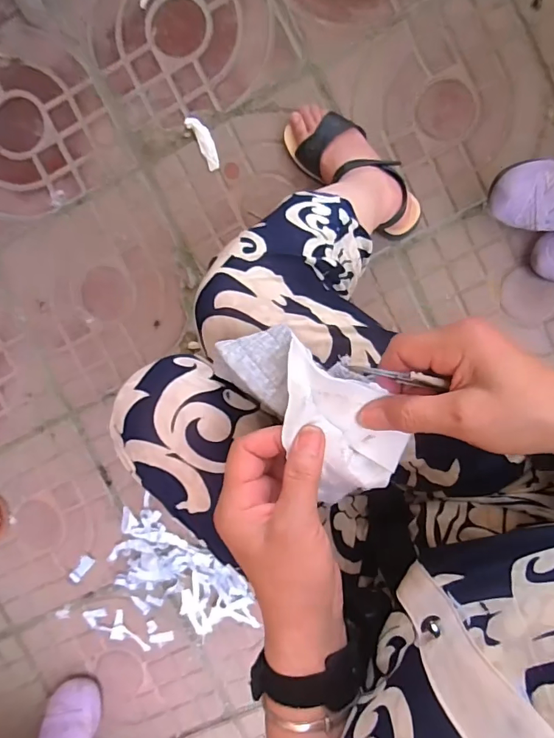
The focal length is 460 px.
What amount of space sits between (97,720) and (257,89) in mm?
1088

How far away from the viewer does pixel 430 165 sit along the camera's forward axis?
70.4 cm

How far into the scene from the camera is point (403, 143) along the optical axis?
713 mm

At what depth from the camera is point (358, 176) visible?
59.5cm

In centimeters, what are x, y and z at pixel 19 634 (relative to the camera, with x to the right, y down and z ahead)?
(-47.4, 50.3, 87.3)

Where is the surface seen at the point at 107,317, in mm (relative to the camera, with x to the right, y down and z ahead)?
(-272, -78, 806)

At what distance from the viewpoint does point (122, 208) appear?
80.1 cm

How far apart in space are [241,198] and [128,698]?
0.896 metres

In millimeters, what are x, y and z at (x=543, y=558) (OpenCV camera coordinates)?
(141, 100, 222)

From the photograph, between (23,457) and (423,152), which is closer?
(423,152)

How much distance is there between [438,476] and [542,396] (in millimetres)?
132

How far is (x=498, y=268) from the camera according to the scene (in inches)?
26.84

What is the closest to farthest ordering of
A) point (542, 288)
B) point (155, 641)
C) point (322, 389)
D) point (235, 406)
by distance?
1. point (322, 389)
2. point (235, 406)
3. point (542, 288)
4. point (155, 641)

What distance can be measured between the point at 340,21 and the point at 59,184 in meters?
0.499

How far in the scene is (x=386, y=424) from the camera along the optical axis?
0.273 metres

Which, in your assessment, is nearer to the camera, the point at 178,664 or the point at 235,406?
the point at 235,406

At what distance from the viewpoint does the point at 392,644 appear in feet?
0.900

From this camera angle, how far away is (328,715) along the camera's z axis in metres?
0.255

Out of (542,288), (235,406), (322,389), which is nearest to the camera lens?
(322,389)

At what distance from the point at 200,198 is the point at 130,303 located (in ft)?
0.675

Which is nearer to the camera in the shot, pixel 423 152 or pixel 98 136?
pixel 423 152

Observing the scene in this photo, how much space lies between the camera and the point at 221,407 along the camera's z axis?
0.342 m

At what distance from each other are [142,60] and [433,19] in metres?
0.442
